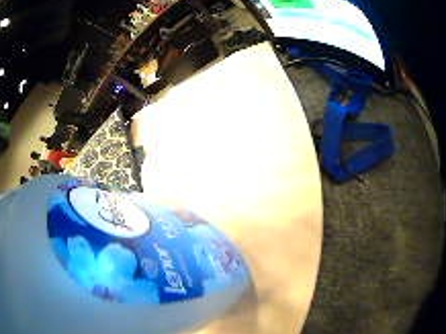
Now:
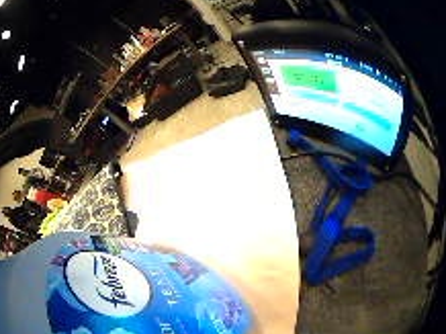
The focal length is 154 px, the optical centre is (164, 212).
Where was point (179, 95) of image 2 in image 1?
[193, 58]
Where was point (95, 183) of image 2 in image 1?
[104, 126]
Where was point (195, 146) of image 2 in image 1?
[203, 79]
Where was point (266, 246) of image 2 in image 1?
[279, 144]
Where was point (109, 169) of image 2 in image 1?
[117, 112]
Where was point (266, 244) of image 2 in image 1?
[279, 142]
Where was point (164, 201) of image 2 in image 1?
[172, 130]
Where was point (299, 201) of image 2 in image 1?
[308, 100]
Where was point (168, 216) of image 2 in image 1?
[175, 141]
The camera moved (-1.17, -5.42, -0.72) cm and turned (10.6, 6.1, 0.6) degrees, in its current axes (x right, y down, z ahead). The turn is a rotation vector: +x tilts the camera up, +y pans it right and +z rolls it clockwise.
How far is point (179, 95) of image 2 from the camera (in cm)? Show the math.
Same point in image 1: (193, 58)
Lens distortion: too large to triangulate
Depth by eye ≈ 130.8 cm
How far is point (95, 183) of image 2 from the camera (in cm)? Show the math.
Same point in image 1: (104, 126)
Lens distortion: too large to triangulate
Depth by eye ≈ 26.8 cm
